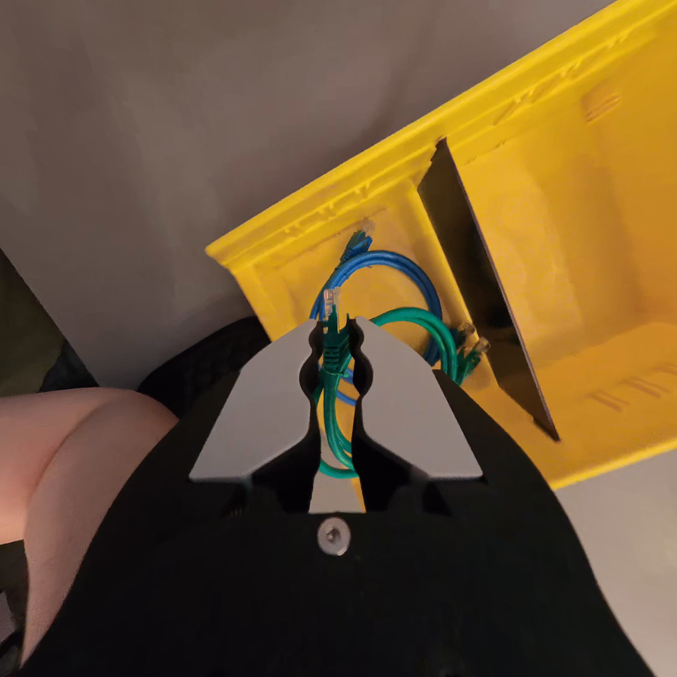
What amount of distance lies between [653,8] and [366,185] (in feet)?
0.478

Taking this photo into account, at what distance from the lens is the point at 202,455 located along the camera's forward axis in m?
0.068

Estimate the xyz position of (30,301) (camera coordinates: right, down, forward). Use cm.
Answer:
(-40.3, -4.8, 37.2)

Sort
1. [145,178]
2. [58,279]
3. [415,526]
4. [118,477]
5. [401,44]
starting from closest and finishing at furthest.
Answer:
[415,526]
[118,477]
[401,44]
[145,178]
[58,279]

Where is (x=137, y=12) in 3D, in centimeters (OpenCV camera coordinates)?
(-15.2, -24.7, 21.5)

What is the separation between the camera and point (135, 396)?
0.795 feet

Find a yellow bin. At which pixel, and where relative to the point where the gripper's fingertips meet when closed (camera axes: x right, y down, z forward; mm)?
(549, 256), offset (176, -61, 90)

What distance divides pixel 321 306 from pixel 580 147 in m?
0.231

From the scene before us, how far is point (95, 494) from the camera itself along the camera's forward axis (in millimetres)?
171

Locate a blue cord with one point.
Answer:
[388,263]

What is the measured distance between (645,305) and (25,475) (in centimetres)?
48.2

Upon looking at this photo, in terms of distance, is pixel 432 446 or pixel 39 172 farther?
pixel 39 172

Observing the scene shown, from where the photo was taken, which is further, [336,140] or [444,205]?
[336,140]

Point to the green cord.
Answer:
(331, 351)

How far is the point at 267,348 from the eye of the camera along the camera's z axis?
107 millimetres

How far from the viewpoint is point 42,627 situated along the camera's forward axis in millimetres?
135

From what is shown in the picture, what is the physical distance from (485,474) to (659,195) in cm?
25.9

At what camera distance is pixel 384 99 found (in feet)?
0.720

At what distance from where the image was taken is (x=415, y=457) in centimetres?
6.8

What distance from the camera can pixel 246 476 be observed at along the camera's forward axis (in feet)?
0.209
